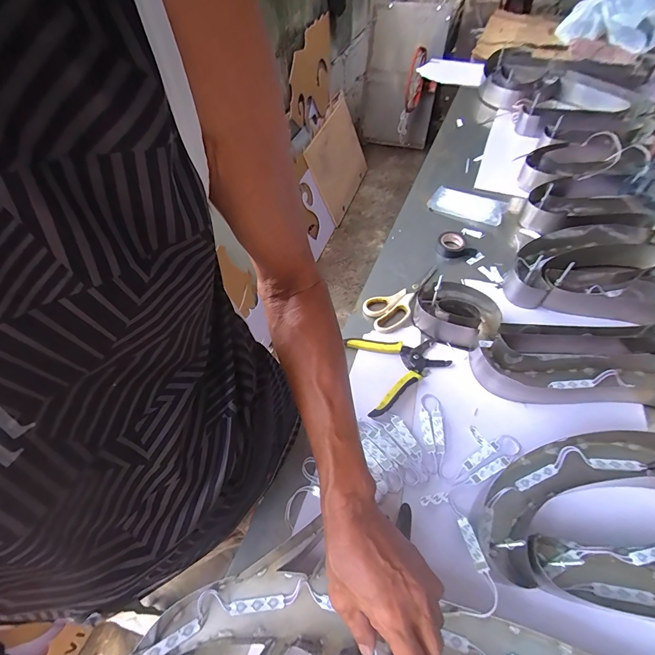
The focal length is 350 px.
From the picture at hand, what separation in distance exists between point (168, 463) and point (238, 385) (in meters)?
0.075

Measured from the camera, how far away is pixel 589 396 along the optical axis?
50.1cm

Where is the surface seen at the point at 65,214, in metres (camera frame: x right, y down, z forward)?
(-0.106, -0.046, 0.142)

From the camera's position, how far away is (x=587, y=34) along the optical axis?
1.354 m

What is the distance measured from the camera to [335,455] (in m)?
0.324

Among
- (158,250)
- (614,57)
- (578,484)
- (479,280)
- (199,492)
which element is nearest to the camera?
(158,250)

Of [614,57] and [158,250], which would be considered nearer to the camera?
[158,250]

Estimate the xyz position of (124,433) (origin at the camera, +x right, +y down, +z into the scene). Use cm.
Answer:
(-12.9, 6.7, 22.3)

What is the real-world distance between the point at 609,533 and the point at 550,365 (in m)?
0.226

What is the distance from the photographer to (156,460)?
0.778 feet

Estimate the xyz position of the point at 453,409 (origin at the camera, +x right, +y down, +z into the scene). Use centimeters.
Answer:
(18.3, 12.0, 51.1)

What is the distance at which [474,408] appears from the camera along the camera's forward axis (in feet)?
1.691

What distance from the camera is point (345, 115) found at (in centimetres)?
229.3

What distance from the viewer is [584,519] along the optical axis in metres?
0.417

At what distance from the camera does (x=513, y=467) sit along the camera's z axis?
1.497 ft

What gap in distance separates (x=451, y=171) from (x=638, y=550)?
0.846m

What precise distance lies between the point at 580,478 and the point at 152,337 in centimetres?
52.3

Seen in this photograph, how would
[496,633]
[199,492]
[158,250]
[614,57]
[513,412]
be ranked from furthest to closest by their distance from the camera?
[614,57] > [513,412] > [496,633] > [199,492] > [158,250]

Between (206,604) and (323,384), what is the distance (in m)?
0.289

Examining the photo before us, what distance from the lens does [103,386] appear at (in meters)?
0.198

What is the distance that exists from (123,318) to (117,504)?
0.130 metres

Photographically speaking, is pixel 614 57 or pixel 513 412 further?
pixel 614 57

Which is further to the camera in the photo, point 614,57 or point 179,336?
point 614,57
